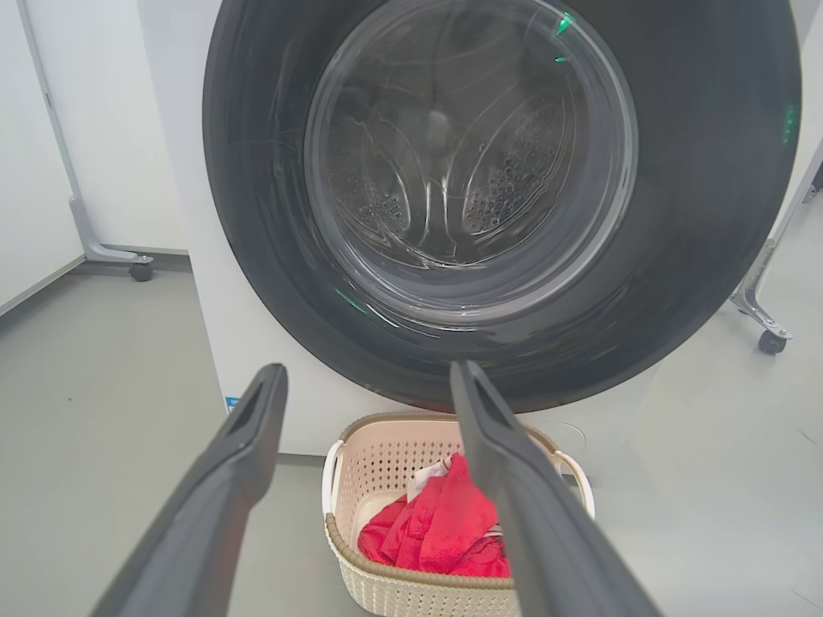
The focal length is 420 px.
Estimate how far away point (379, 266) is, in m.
0.469
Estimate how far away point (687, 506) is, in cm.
56.5
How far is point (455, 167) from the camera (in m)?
0.428
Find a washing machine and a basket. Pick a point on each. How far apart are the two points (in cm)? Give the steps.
Washing machine: at (483, 172), depth ≈ 42.4 cm
Basket: at (391, 444), depth ≈ 53.3 cm
Offset across the image ≈ 32.2 cm
Depth offset = 53.3 − 42.4 = 10.9 cm
Total distance = √(offset across the image² + depth offset²) = √(32.2² + 10.9²) = 34.0 cm
